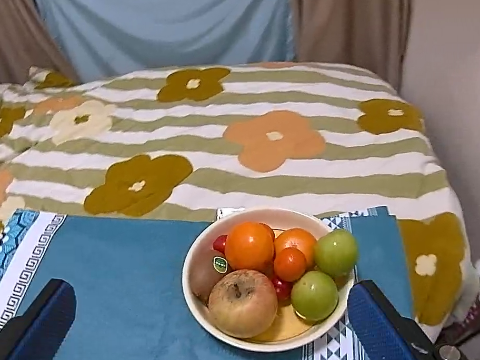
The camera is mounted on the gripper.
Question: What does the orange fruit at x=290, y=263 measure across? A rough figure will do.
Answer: 36 millimetres.

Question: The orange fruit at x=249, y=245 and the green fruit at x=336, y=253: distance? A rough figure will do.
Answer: 95 millimetres.

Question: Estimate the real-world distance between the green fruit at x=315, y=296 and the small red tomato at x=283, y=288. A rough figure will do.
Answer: 40 millimetres.

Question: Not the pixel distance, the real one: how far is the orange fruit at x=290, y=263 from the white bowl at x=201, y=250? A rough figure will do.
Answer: 122 millimetres.

